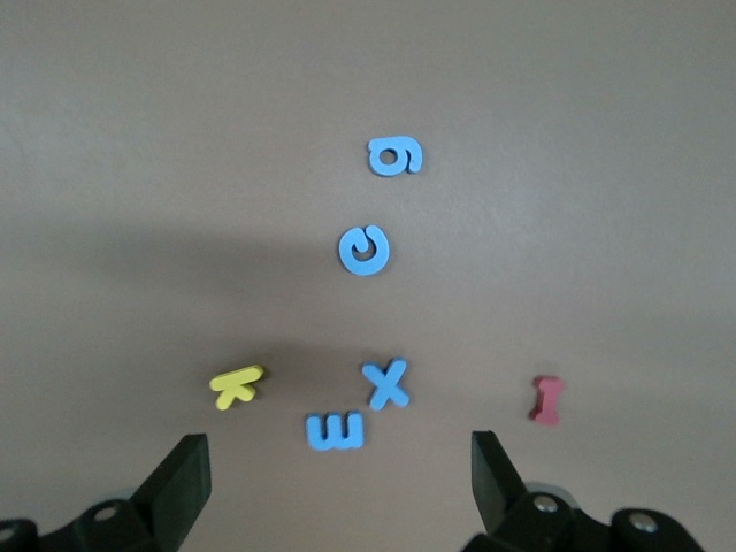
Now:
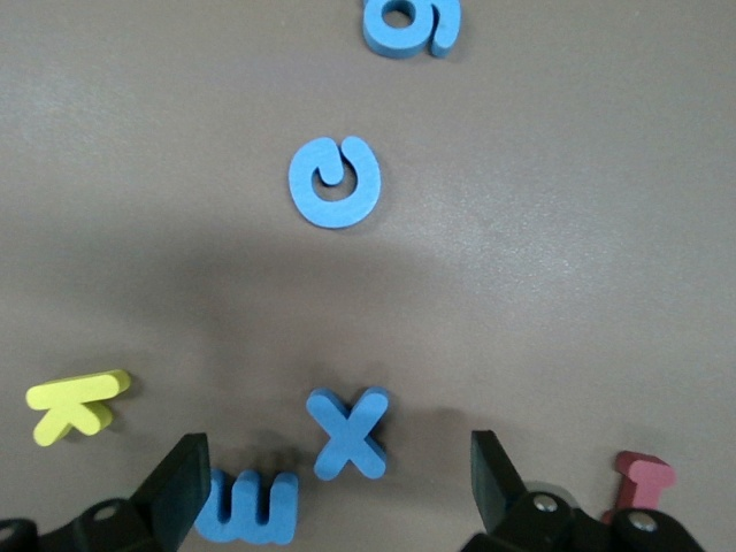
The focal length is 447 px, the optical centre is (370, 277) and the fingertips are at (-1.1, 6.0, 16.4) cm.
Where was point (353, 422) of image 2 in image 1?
[388, 378]
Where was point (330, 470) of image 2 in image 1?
[379, 405]
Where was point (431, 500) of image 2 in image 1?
[436, 414]
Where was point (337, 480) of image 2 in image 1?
[383, 409]
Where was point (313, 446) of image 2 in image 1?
[367, 393]
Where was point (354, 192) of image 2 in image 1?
[375, 255]
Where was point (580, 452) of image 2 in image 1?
[513, 379]
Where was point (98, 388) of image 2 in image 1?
[248, 375]
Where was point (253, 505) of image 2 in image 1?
[339, 428]
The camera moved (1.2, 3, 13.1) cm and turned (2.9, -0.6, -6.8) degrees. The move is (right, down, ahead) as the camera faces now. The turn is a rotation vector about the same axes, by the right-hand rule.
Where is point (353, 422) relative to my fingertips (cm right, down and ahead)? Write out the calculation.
Same point in image 1: (388, 378)
Lens distortion: small
Corrected for the turn = (388, 378) rotated by (-2.9, 0.6, 6.8) degrees = (379, 404)
Parallax in x = 379 - 353 = 26 px
Pixels from centre = 379 - 370 = 9 px
Depth = (focal length · move right - pixels from centre · move ahead) / parallax = (447 · 1.2 - 9 · 13.1) / 26 = (536.4 - 117.9) / 26 = 418.5 / 26 = 16.1 cm
Right of the camera = (x - centre x) · depth / focal length = (353 - 370) · 16.1 / 447 = -0.6 cm
Down from the camera = (y - centre y) · depth / focal length = (422 - 277) · 16.1 / 447 = 5.2 cm
From the fingertips = (right, down, depth) - fingertips = (-0.6, 5.2, 16.1) - (-1.1, 6.0, 16.4) = (0.5, -0.8, -0.3) cm
Between the fingers? yes
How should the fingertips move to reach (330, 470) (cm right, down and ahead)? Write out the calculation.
Same point in image 1: (379, 405)
Lens distortion: small
Corrected for the turn = (379, 405) rotated by (-2.9, 0.6, 6.8) degrees = (367, 430)
Parallax in y = 430 - 470 = -40 px
Pixels from centre = 430 - 277 = 153 px
Depth = (focal length · move down - pixels from centre · move ahead) / parallax = (447 · 3 - 153 · 13.1) / (-40) = (1341 - 2004.3) / (-40) = -663.3 / (-40) = 16.6 cm
Right of the camera = (x - centre x) · depth / focal length = (330 - 370) · 16.6 / 447 = -1.5 cm
Down from the camera = (y - centre y) · depth / focal length = (470 - 277) · 16.6 / 447 = 7.2 cm
From the fingertips = (right, down, depth) - fingertips = (-1.5, 7.2, 16.6) - (-1.1, 6.0, 16.4) = (-0.4, 1.2, 0.2) cm
Between the fingers? maybe
